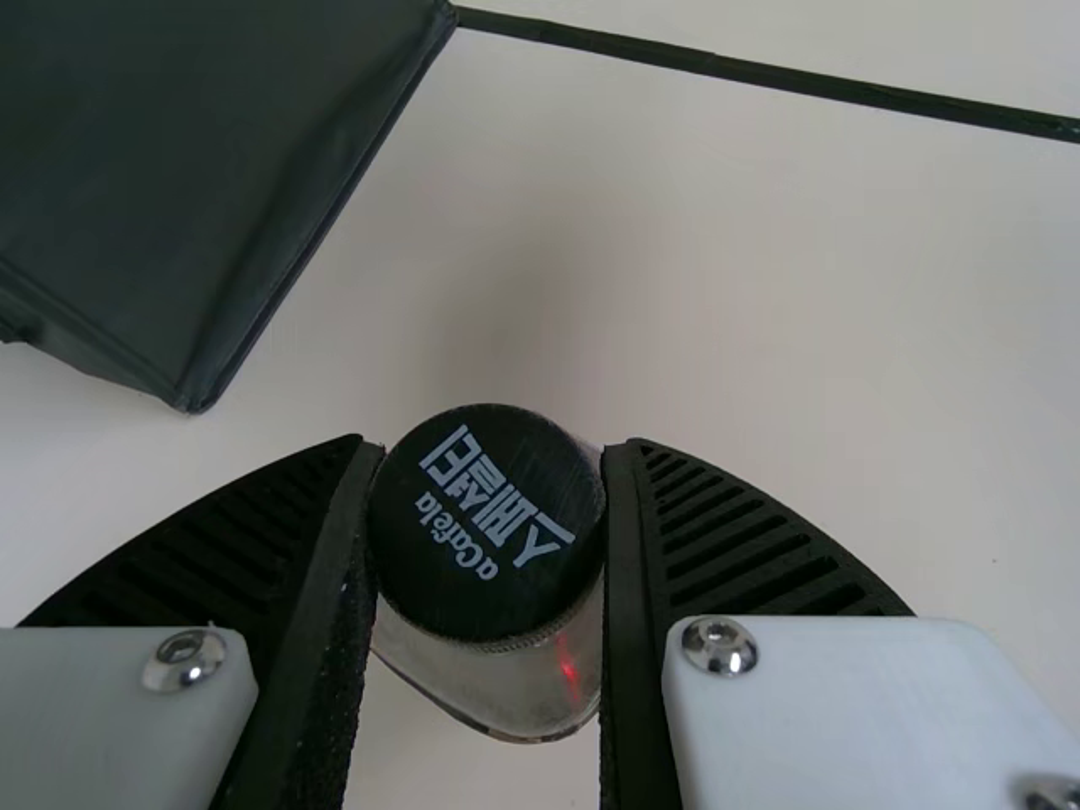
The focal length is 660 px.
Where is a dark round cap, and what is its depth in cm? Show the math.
Location: (485, 505)
Endpoints: (486, 405), (486, 642)
Size in pixels = 642 - 405 = 237 px
True size ≈ 3.9 cm
Depth = focal length * true size / size in pixels = 660 * 3.9 / 237 = 10.9 cm
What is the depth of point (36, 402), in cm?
32.5
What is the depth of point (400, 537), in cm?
10.6
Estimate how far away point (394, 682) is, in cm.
25.4
